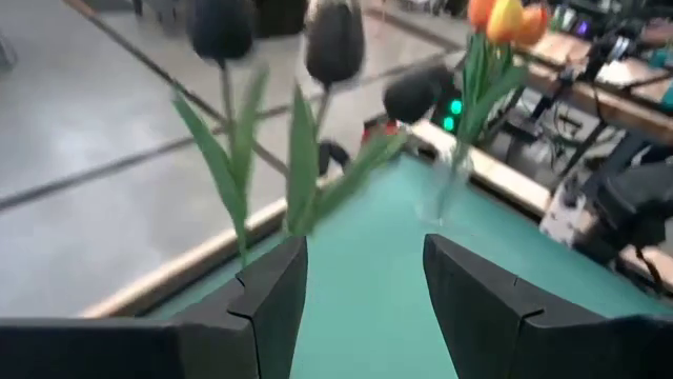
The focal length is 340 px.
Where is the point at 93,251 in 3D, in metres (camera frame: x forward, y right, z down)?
(1.335, -0.972, 0.232)

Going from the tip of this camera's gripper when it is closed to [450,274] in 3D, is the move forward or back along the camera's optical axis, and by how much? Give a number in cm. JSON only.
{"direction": "back", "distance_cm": 2.3}

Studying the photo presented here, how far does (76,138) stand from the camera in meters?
1.79

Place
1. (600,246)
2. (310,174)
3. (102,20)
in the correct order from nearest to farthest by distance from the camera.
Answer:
(310,174)
(600,246)
(102,20)

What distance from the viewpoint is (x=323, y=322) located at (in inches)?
15.41

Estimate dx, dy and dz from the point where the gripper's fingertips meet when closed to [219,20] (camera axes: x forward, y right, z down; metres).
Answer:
(0.055, -0.068, -0.103)

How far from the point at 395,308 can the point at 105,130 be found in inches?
81.35

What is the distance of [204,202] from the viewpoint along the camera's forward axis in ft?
5.37

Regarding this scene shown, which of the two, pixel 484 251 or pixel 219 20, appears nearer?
pixel 219 20

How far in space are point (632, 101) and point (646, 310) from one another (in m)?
1.13

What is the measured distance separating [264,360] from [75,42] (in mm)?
3379

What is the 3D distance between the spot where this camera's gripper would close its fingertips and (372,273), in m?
0.36

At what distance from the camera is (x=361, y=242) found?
491mm

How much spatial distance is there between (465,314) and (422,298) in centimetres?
38.7

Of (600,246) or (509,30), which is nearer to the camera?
(509,30)

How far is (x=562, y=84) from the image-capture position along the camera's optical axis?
1.34m

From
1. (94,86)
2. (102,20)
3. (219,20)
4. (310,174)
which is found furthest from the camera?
(102,20)

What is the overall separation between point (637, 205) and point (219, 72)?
2747 millimetres

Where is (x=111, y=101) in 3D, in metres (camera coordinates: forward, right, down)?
(2.090, -1.404, -0.562)

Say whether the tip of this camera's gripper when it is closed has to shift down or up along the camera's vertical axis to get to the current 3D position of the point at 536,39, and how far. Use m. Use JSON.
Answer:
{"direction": "up", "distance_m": 0.176}

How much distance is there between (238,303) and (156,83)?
8.929 feet

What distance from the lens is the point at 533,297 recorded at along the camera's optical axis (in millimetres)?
66

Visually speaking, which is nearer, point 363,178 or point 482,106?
point 363,178

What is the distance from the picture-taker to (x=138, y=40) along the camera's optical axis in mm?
2791

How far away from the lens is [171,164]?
178.7 centimetres

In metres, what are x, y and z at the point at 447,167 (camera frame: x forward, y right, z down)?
(0.496, 0.159, -0.036)

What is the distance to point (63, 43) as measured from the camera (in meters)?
2.50
